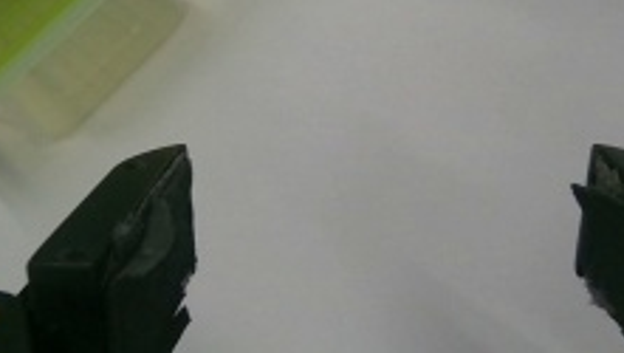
Input: How far does the point at <266, 266> lie from the point of view of this shot?
A) 7.7 in
B) 4.1 in
Output: A
Input: in the picture how much farther away the point at <24, 207> is than the point at <450, 295>
A) 5.9 in
B) 12.0 in
C) 2.9 in
D) 24.3 in
Output: C
Input: The point at <456, 26> and the point at <379, 244>: which of them is farther from the lens?
A) the point at <456, 26>
B) the point at <379, 244>
Output: A
Input: Along the viewing direction, how far away is the point at <320, 269>?
A) 11.3 in
B) 4.9 in
C) 7.4 in
Output: C
Input: The point at <24, 207> to the point at <379, 244>, how far?
A) 9.5 in
B) 5.8 in
C) 3.5 in
Output: B
Input: Tell me the distance from the viewpoint to the point at <289, 156>.
A) 8.4 in
B) 17.7 in
Output: A
Input: Let me check the distance from the point at <266, 266> to the point at <289, 156>.
A) 0.8 in
B) 1.6 in
Output: B
Input: Now find how far the point at <320, 269> is from the point at <450, 295>.
A) 1.6 in
B) 0.9 in
C) 2.9 in
Output: A
